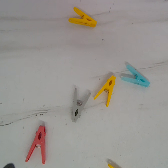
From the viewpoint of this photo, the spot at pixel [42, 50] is 12.9 in away.
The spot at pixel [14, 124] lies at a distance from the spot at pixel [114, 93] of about 7.3 in.
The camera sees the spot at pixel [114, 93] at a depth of 12.7 in.
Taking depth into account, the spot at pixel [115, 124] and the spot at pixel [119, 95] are 2.0 in apart.
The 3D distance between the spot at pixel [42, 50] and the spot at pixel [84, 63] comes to 3.3 in.
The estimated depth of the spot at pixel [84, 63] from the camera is 13.0 in.
